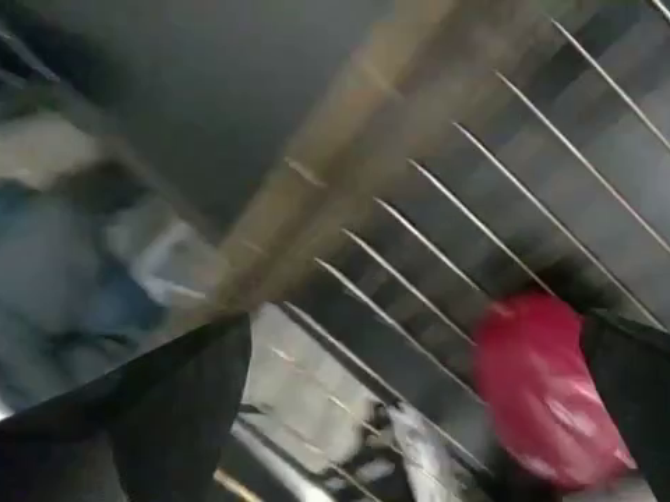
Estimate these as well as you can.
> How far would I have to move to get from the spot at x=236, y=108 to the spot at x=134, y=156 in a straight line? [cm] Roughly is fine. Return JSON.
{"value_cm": 9}
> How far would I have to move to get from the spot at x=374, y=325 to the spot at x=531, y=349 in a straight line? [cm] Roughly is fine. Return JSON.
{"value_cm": 12}
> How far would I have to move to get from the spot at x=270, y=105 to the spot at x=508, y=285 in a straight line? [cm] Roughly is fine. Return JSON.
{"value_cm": 16}
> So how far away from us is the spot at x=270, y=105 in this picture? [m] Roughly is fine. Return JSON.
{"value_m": 0.25}
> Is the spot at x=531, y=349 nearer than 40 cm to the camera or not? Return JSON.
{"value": true}
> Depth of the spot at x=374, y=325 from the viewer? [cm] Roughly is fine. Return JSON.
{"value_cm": 30}
